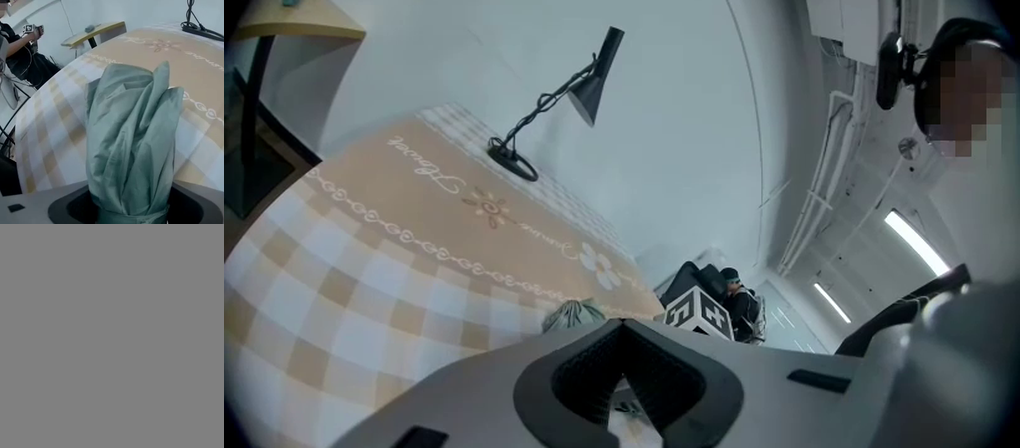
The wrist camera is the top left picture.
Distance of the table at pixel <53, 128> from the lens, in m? Roughly 0.174 m.
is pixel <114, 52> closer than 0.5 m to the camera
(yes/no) Yes
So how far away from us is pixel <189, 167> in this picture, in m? Its depth is about 0.075 m.
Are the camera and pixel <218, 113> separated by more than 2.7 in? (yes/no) Yes
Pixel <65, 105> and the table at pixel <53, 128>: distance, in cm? Around 4.8 cm.
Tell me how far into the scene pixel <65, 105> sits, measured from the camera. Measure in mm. Looks like 194 mm.
